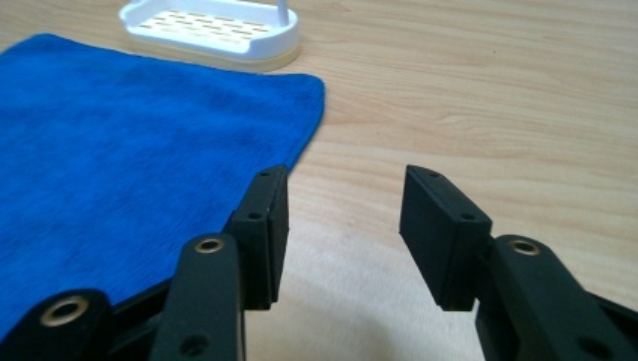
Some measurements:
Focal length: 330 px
Q: I'd like the distance from the camera to the towel near (x=128, y=151). (in centimeters) Format: JSON
A: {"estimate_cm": 19.6}
Q: How far back from the lens is the point at (x=583, y=17)? (in centimeters) Format: JSON
A: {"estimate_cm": 28.9}
Q: Which one is less deep in the scene, the point at (x=482, y=208) or the point at (x=211, y=107)? Format: JSON
A: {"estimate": "point at (x=482, y=208)"}
Q: Where along the depth axis is the point at (x=610, y=241), counting from the camera? (in centimeters) Format: JSON
A: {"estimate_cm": 14.4}
Q: Tell me how far into the scene the point at (x=352, y=214) sits, measured from the camera. (in centimeters) Format: JSON
A: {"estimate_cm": 16.0}
Q: Does the gap between the lens and the point at (x=397, y=205) exceed 30 centimeters? Format: JSON
A: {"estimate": false}
